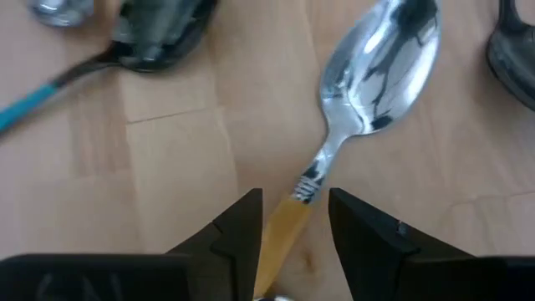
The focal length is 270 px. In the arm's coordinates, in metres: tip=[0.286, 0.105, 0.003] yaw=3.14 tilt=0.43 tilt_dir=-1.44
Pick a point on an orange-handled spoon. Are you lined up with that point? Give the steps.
Orange-handled spoon: at (368, 76)
Going straight down, the gripper lands at: (294, 196)
Gap right in the picture ≈ 0.029 m
Gap up in the picture ≈ 0.048 m
Picture right, in the arm's axes = (cos(yaw), sin(yaw)) = (cos(3.14), sin(3.14)) = (-1.000, 0.002)
Picture up, in the arm's axes = (-sin(yaw), cos(yaw)) = (-0.002, -1.000)
Move = gap right × picture right + gap up × picture up = 0.029 × (-1.000, 0.002) + 0.048 × (-0.002, -1.000) = (-0.029, -0.048) m
Target = tip + move = (0.286, 0.105) + (-0.029, -0.048) = (0.257, 0.057) m
Length of the move = √((-0.029)² + (-0.048)²) = 0.056 m
Lined up (within 0.02 m)? 0.056 ≥ 0.02, so no
